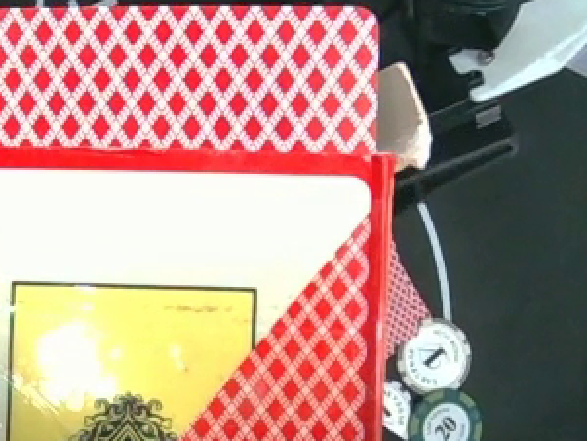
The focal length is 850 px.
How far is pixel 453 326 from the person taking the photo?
1.458 feet

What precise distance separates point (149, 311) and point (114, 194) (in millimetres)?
16

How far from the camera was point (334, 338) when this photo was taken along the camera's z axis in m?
0.11

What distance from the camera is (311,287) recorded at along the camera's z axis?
0.355 ft

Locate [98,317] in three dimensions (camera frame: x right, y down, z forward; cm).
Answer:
(-2.5, 1.2, 10.5)

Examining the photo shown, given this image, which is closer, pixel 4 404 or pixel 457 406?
pixel 4 404

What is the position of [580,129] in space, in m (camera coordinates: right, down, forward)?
(0.147, -0.046, 0.483)

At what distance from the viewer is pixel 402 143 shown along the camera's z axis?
0.12 m

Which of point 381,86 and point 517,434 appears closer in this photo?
point 381,86

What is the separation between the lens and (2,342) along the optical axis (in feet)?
0.34

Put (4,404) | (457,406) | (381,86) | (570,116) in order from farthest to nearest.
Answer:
(570,116), (457,406), (381,86), (4,404)

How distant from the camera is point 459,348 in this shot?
444 millimetres

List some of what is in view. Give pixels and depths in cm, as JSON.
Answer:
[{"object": "deck", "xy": [135, 338], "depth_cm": 10.5}]

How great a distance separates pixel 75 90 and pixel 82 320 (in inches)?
1.18

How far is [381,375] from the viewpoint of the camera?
108 millimetres

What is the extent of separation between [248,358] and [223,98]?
3.3cm

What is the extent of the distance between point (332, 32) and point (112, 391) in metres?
0.05

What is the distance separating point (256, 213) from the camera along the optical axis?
0.11 m
